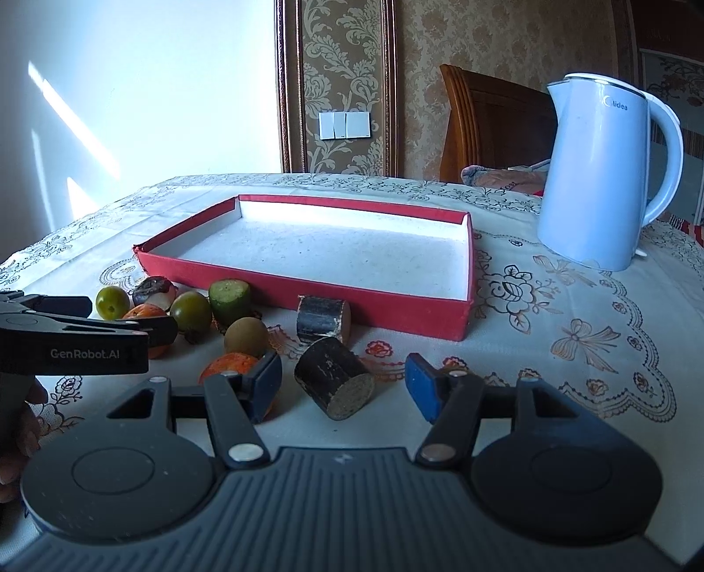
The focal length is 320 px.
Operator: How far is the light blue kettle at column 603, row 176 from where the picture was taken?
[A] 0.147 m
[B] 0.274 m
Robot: B
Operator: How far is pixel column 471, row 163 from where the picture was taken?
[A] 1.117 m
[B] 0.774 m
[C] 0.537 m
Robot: A
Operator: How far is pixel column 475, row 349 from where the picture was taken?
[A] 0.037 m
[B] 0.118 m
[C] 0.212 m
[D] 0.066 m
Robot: C
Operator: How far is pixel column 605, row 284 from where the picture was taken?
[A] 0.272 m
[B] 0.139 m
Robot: A
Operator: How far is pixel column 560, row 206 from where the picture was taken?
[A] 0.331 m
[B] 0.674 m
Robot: A
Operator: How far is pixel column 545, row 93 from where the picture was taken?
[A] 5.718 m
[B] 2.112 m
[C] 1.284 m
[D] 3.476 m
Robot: C
